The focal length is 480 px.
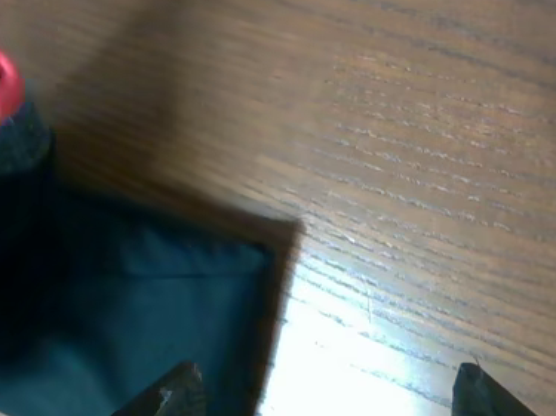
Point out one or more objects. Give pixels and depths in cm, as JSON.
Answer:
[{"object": "garment", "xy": [113, 316], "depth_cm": 28.3}]

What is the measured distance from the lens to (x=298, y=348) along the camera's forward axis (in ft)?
0.792

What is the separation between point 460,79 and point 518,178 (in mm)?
49

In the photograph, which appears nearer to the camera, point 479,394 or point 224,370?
point 479,394

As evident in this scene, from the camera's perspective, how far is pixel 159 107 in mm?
267

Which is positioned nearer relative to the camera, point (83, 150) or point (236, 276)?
point (236, 276)

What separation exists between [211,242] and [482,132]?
144 mm

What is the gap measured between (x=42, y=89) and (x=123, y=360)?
16.6 cm

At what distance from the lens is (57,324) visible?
0.975ft

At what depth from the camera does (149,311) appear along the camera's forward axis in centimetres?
27.3

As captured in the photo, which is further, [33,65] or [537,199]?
[33,65]

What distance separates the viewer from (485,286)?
20.2 centimetres

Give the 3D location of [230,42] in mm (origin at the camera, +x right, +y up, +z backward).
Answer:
(-23, 83, -247)

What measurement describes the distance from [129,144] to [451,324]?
0.638 feet

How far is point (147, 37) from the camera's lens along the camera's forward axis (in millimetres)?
267

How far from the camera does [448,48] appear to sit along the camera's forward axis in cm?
20.3

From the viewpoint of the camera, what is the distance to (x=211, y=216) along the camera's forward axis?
0.846 feet

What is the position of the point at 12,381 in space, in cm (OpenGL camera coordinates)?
(-16.4, -10.9, -31.3)
